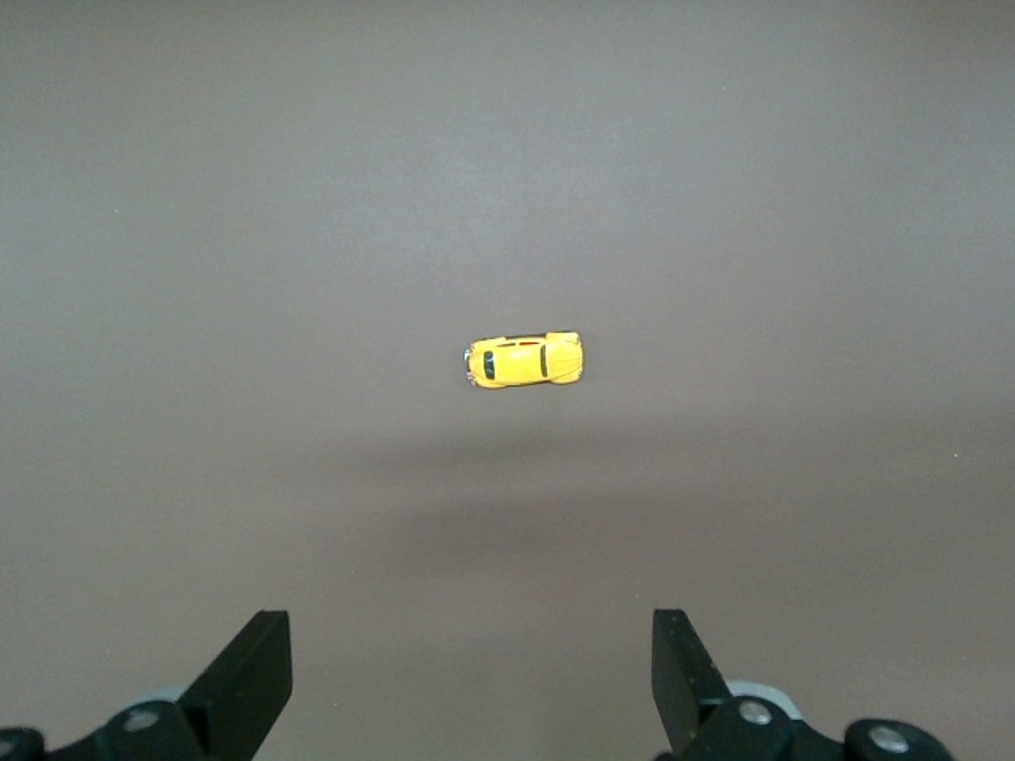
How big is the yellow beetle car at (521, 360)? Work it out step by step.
True size ≈ 10.8 cm
Endpoints: (465, 364), (582, 356)
Size in pixels = sqrt((582 - 465)^2 + (364 - 356)^2) = 117 px
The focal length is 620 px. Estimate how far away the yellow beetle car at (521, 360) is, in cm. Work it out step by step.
Depth = focal length * true size / size in pixels = 620 * 10.8 / 117 = 57.2 cm
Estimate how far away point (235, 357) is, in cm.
58.8
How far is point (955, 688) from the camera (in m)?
0.642
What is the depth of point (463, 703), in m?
0.641
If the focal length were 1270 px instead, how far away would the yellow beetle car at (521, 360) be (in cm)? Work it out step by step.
Depth = focal length * true size / size in pixels = 1270 * 10.8 / 117 = 117.2 cm
